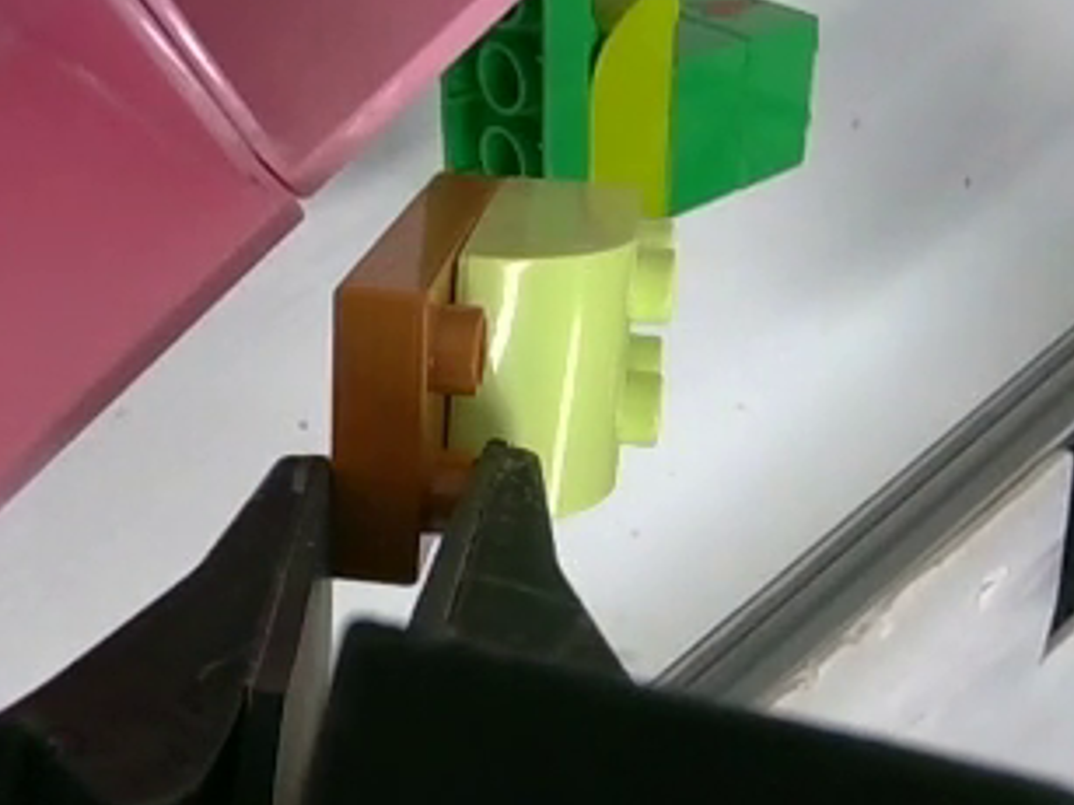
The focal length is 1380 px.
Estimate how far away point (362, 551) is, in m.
0.115
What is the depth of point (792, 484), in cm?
39.1
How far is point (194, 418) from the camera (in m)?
0.259
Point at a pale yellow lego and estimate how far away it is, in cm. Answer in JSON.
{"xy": [568, 267], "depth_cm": 14.9}
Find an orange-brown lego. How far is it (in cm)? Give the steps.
Location: (407, 348)
Edges: (332, 371), (479, 383)
Apparent size = sqrt((479 - 332)^2 + (383 - 371)^2) = 147 px
Real size ≈ 1.5 cm
Depth = focal length * real size / apparent size = 1380 * 1.5 / 147 = 14.1 cm
